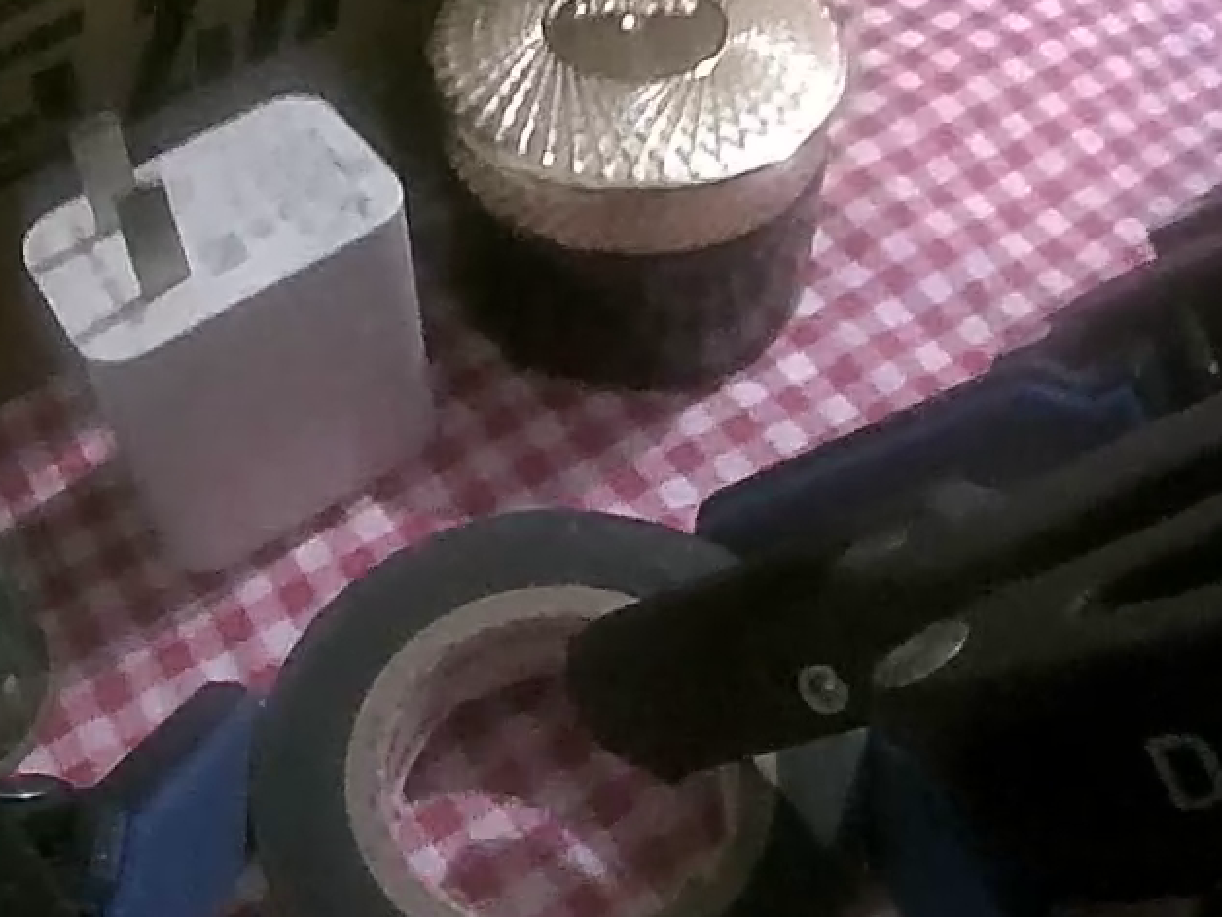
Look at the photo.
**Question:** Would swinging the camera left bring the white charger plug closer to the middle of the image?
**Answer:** Yes

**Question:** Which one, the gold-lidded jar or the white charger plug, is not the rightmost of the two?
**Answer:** The white charger plug

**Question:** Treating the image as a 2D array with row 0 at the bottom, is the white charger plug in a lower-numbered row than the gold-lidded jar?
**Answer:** Yes

